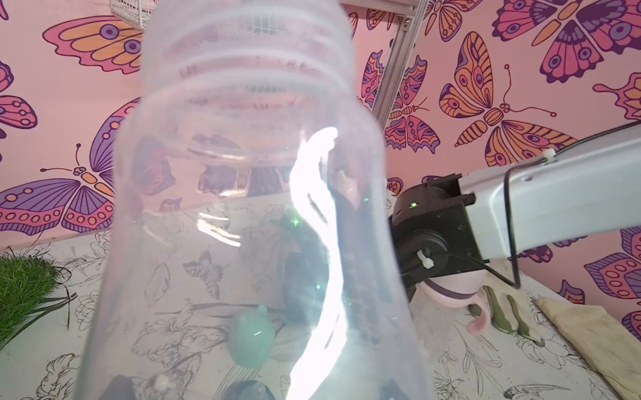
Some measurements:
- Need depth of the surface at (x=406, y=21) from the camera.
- 0.842 m
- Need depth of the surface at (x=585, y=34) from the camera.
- 0.649 m
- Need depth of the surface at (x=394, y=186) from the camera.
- 0.968 m
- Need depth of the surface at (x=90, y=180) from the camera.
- 0.484 m
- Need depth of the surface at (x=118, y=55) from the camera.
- 0.444 m
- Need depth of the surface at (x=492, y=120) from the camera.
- 0.771 m
